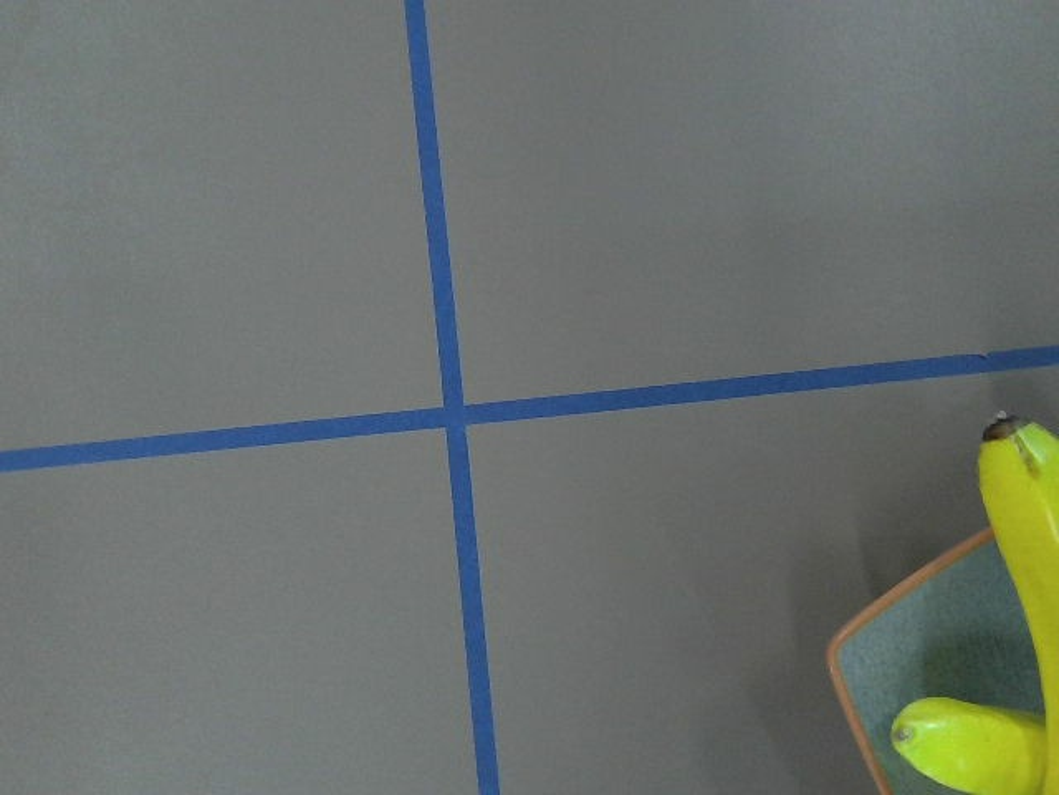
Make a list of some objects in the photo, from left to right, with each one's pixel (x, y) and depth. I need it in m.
1. gray plate: [957, 628], 0.334 m
2. yellow banana: [973, 749], 0.302 m
3. yellow banana: [1018, 462], 0.296 m

